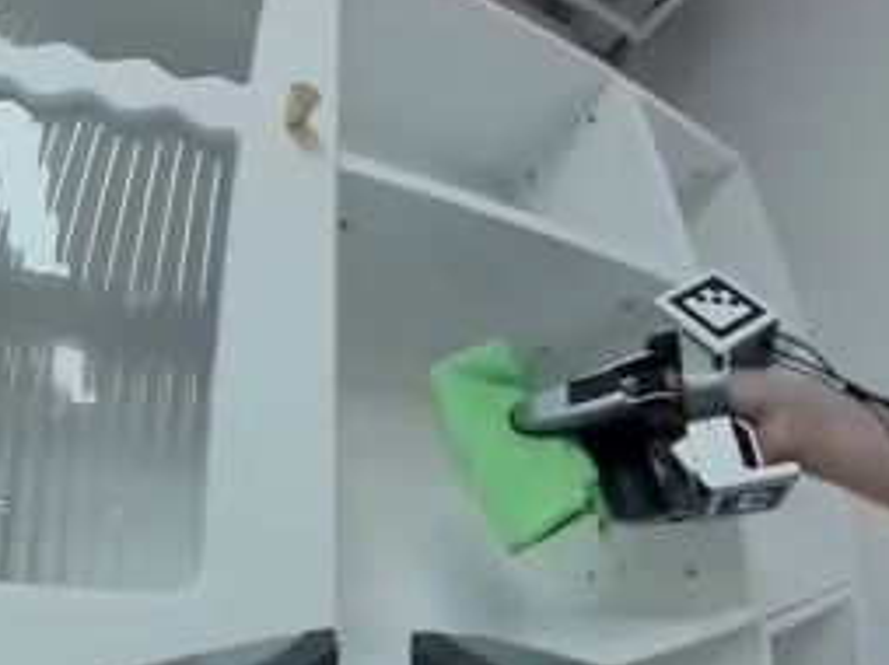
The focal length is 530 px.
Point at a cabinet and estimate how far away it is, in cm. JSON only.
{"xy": [407, 288], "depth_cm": 47.7}
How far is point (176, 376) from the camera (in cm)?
23.3
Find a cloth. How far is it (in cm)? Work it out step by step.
Pixel: (512, 446)
Edges: (466, 350), (559, 530)
Apparent size = sqrt((559 - 466)**2 + (530 - 350)**2) = 203 px
True size ~ 14.7 cm
Depth = focal length * true size / apparent size = 530 * 14.7 / 203 = 38.4 cm
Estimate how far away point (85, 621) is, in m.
0.180
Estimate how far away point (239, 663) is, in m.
0.092
